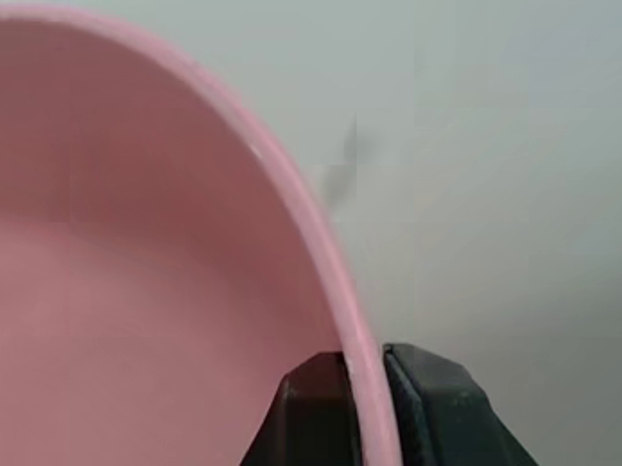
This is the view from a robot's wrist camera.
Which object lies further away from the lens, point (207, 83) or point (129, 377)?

Point (129, 377).

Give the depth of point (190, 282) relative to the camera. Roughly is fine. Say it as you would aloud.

Twelve centimetres.

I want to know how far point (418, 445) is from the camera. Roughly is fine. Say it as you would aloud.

Seven centimetres.

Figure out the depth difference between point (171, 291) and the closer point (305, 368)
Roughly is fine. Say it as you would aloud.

Four centimetres.

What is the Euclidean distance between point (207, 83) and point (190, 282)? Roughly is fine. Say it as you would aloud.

Four centimetres.

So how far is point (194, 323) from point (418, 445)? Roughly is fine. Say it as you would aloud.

Six centimetres.

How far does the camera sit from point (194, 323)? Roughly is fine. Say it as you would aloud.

Twelve centimetres.

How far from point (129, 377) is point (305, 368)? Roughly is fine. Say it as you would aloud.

Six centimetres.

